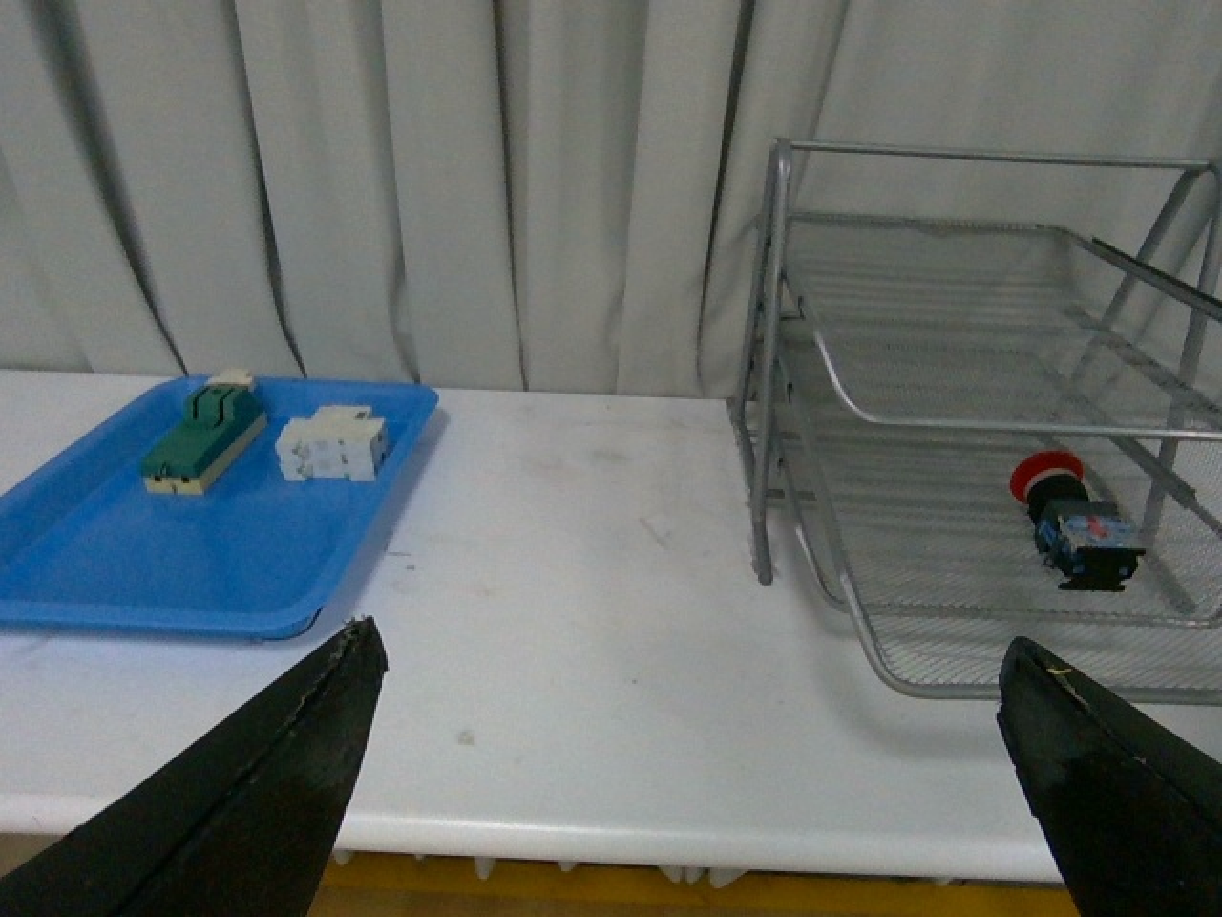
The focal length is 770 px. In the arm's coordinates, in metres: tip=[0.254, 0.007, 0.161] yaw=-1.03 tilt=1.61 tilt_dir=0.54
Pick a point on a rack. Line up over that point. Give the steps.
Rack: at (881, 415)
Where the gripper would land: below the image
Gap right in the image ≈ 0.133 m
Gap up in the image ≈ 0.276 m
Image right, in the arm's axes = (cos(yaw), sin(yaw)) = (cos(-1.03), sin(-1.03)) = (0.515, -0.857)
Image up, in the arm's axes = (-sin(yaw), cos(yaw)) = (0.857, 0.515)
Move = gap right * image right + gap up * image up = 0.133 * (0.515, -0.857) + 0.276 * (0.857, 0.515) = (0.305, 0.028) m
Goal = tip + move = (0.254, 0.007) + (0.305, 0.028) = (0.559, 0.035) m
Length of the move = sqrt(0.305^2 + 0.028^2) = 0.306 m
Lined up before moving (within 0.02 m)? 0.306 >= 0.02, so no
